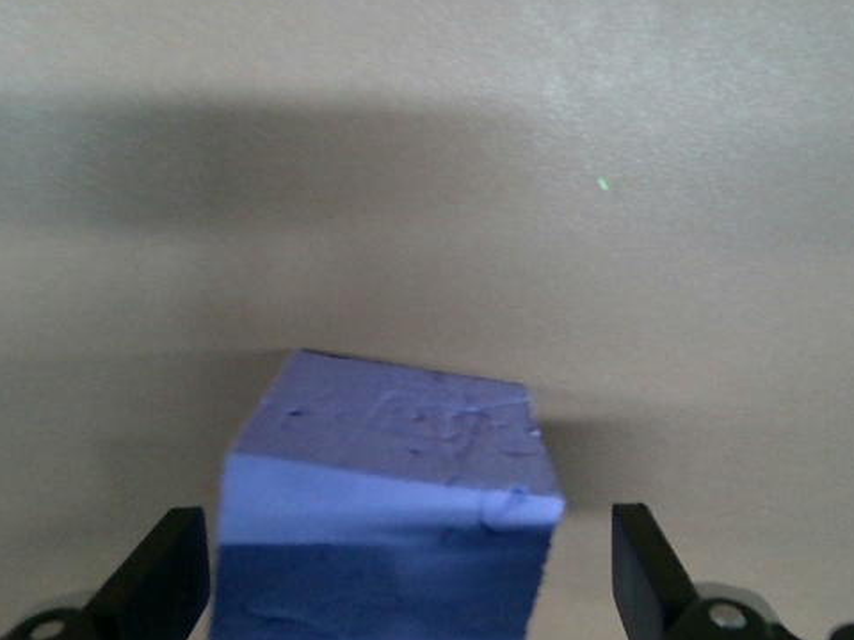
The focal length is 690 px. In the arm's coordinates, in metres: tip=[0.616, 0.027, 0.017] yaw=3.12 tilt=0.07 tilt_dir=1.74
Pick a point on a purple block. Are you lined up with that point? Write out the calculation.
Purple block: at (390, 514)
Spot straight below the gripper: (410, 514)
Offset right in the picture ≈ -0.001 m
Offset up in the picture ≈ 0.023 m
Picture right, in the arm's axes = (cos(yaw), sin(yaw)) = (cos(3.12), sin(3.12)) = (-1.000, 0.022)
Picture up, in the arm's axes = (-sin(yaw), cos(yaw)) = (-0.022, -1.000)
Move = offset right × picture right + offset up × picture up = -0.001 × (-1.000, 0.022) + 0.023 × (-0.022, -1.000) = (0.000, -0.023) m
Goal = tip + move = (0.616, 0.027) + (0.000, -0.023) = (0.616, 0.004) m
Distance to move = √(0.000² + (-0.023)²) = 0.023 m
Lined up (within 0.02 m)? 0.023 ≥ 0.02, so no
